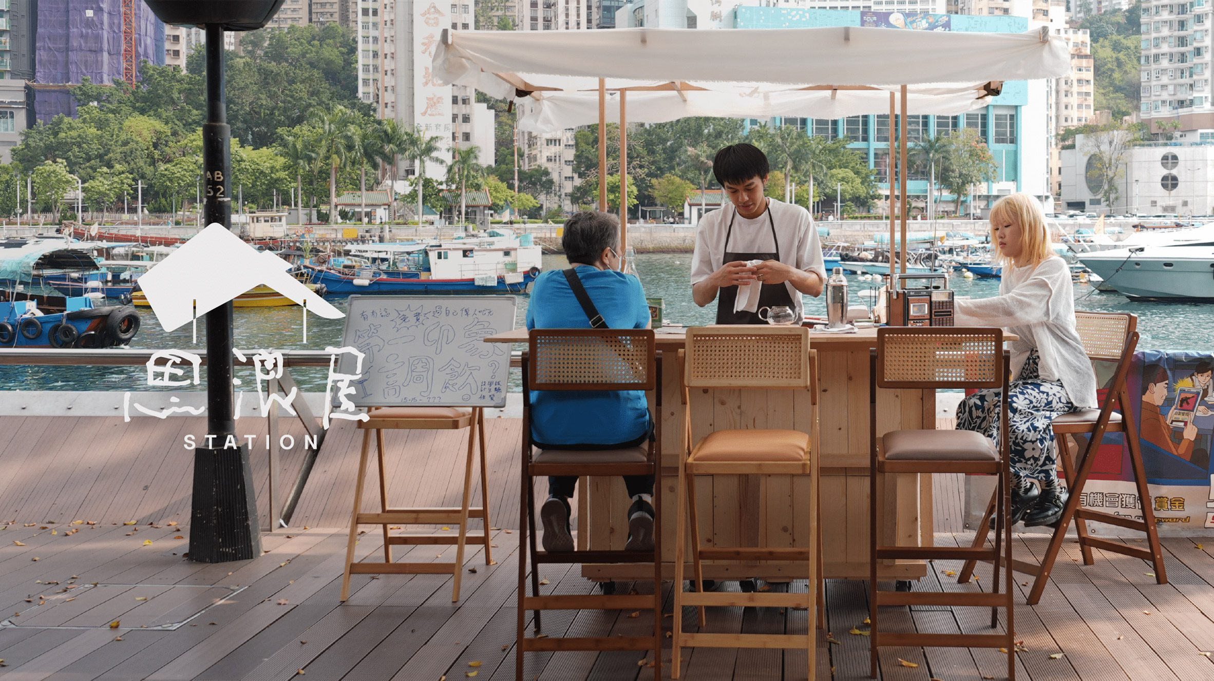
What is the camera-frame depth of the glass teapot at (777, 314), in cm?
319.7
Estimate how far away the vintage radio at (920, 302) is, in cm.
309.8
